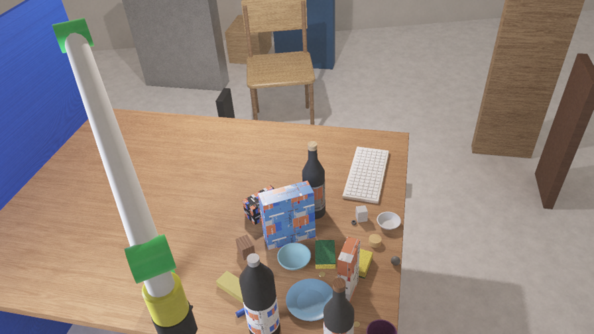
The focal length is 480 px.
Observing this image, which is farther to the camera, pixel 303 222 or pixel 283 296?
pixel 303 222

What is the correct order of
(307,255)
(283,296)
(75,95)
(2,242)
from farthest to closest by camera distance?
(75,95)
(2,242)
(307,255)
(283,296)

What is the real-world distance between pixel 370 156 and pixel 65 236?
115.9cm

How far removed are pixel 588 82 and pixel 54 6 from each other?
7.829 ft

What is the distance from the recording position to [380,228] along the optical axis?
161.3 centimetres

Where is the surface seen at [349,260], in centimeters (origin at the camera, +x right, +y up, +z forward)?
(14.0, -25.2, 127.8)

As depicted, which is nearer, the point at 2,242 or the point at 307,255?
the point at 307,255

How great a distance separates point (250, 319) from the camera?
1253mm

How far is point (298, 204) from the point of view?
1.478 meters

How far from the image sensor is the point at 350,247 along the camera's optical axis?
1.313 m

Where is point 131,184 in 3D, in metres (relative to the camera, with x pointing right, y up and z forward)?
(-0.277, -0.029, 0.798)

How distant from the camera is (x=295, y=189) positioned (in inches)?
58.31

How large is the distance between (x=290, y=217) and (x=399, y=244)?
0.370 metres

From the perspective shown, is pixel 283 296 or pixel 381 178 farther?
pixel 381 178

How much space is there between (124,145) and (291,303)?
0.754 m

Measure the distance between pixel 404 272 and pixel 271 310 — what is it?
133.0 cm

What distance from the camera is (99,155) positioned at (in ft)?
6.591

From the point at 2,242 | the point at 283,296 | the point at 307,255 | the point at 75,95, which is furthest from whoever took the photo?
the point at 75,95

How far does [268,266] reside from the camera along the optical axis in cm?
151.5

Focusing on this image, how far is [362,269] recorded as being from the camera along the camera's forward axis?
1.448 meters

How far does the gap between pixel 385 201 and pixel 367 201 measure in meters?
0.065

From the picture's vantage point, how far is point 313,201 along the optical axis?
4.896 feet

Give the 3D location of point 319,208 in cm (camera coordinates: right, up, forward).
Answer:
(7.6, -14.2, 163.3)
